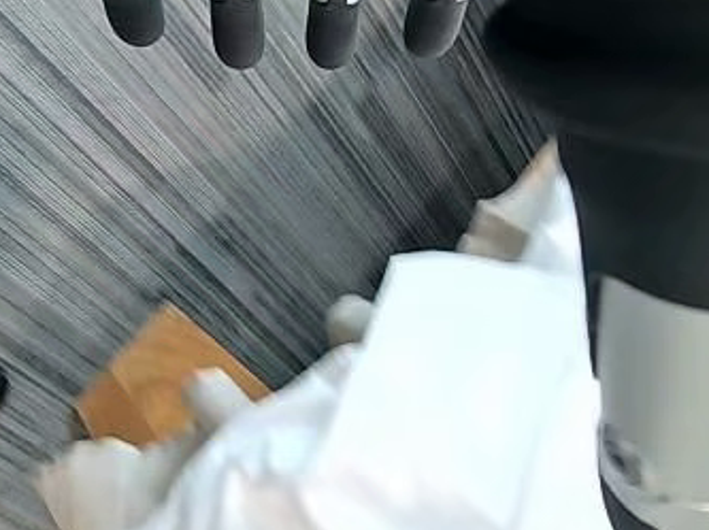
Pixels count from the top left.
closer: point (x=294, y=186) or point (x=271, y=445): point (x=271, y=445)
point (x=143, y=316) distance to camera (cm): 69
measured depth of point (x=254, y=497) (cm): 35
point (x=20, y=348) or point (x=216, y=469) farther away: point (x=20, y=348)
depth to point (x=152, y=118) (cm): 64
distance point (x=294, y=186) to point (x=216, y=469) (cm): 41
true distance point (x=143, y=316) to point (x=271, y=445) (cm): 37
